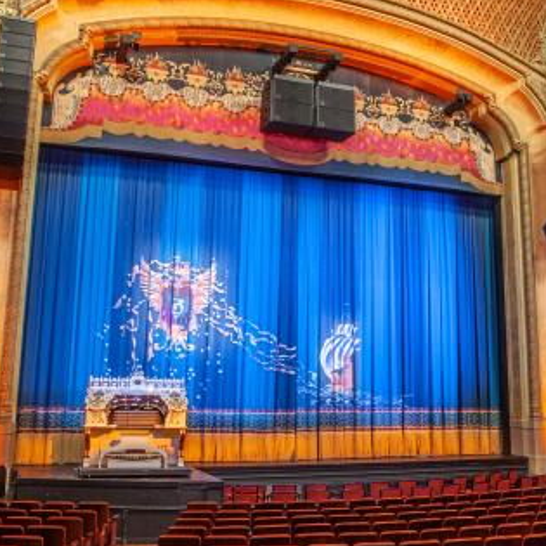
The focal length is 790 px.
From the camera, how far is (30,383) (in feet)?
42.0

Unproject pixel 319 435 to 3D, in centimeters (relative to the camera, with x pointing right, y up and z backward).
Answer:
(84, -287, -1409)

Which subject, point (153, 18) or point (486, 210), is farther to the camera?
point (486, 210)

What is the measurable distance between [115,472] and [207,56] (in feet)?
23.9

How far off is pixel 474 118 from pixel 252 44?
15.2 feet

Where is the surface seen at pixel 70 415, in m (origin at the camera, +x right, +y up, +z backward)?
(-3.18, -2.23, -12.85)

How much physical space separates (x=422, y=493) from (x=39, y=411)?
19.7 ft

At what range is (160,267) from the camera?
45.8ft

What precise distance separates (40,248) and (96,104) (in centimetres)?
255

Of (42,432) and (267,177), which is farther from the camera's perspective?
(267,177)

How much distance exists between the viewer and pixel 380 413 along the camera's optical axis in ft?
47.5

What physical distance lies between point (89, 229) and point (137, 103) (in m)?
2.32

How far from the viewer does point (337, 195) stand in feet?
50.4

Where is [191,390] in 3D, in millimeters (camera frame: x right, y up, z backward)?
(-1352, -1967, -13526)

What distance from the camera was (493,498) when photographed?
832 centimetres

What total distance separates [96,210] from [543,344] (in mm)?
8208

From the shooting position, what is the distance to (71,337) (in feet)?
43.3

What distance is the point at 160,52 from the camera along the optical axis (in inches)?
538

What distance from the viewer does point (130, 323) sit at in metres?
13.5

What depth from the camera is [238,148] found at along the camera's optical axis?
13.7 meters

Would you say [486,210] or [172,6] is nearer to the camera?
[172,6]
